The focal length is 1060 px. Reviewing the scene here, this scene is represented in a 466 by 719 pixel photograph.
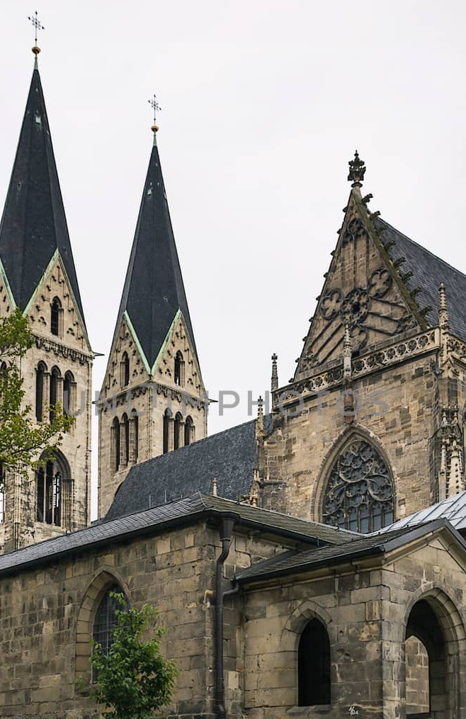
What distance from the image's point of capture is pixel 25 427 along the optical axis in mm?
21271

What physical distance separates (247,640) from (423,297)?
2151 cm

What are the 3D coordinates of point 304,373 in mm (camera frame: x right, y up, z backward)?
(2475, -498, -36969)

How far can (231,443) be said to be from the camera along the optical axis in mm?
54096

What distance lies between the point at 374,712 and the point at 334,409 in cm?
2143

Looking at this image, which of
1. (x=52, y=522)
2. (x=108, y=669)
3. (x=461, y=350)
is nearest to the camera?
(x=108, y=669)

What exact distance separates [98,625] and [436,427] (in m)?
15.0

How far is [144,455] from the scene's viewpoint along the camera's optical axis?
68.4m

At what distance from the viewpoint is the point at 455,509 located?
750 inches

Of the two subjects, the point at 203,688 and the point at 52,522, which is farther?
the point at 52,522

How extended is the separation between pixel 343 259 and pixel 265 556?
21.5 metres

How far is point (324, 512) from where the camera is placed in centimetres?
3424

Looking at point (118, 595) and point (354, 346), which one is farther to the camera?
point (354, 346)

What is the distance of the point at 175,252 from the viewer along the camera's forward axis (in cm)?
7505

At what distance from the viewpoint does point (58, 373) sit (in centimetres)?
6723

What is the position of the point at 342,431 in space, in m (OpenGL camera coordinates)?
(3.52, -2.30, -34.10)

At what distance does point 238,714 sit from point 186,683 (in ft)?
2.92

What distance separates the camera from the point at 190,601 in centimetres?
1602

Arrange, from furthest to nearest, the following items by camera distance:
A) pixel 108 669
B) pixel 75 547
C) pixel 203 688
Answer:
pixel 75 547 → pixel 203 688 → pixel 108 669

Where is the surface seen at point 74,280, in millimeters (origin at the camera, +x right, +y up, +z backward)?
(-10417, 5161, -70029)

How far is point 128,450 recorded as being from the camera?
7001cm

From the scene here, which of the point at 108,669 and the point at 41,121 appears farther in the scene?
the point at 41,121

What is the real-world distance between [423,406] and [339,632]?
59.3ft
